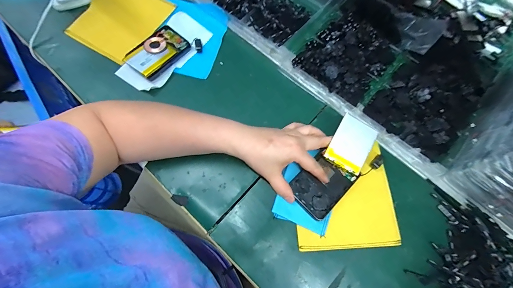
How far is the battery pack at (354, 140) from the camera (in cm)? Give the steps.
Edges: (362, 122), (338, 166)
Real size ~ 8.0 cm
Apparent size = sqrt((362 - 338)**2 + (166 - 122)**2) = 50 px
Focal length ~ 240 px
Depth = focal length * real size / apparent size = 240 * 8.0 / 50 = 38.4 cm
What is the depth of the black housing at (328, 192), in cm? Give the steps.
Edges: (336, 166), (301, 206)
Real size ~ 8.3 cm
Apparent size = sqrt((336 - 301)**2 + (206 - 166)**2) = 53 px
Depth = focal length * real size / apparent size = 240 * 8.3 / 53 = 37.6 cm
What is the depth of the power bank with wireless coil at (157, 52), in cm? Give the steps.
Edges: (134, 70), (179, 34)
Real size ~ 10.7 cm
Apparent size = sqrt((179 - 134)**2 + (70 - 34)**2) = 58 px
Depth = focal length * real size / apparent size = 240 * 10.7 / 58 = 44.3 cm
